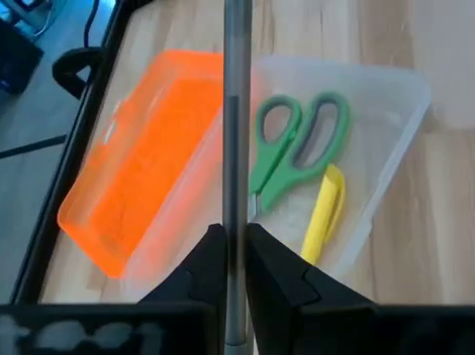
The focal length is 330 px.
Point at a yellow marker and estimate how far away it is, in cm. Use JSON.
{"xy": [329, 203], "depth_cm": 21.1}
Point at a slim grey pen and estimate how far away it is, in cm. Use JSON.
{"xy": [240, 34], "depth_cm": 9.7}
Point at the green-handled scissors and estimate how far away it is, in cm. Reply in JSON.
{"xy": [278, 172], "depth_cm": 23.6}
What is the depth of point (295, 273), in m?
0.07
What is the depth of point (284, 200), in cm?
23.7
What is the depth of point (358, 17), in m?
0.28
